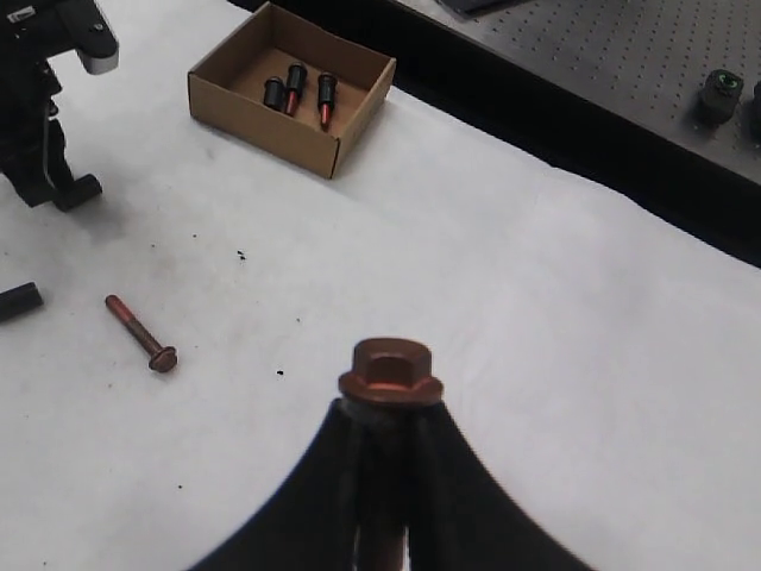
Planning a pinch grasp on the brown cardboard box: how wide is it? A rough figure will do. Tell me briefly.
Around 16 centimetres, I'd say.
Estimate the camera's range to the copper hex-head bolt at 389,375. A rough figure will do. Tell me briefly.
Looks like 10 centimetres.
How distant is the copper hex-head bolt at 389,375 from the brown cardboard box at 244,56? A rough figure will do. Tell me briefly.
About 55 centimetres.
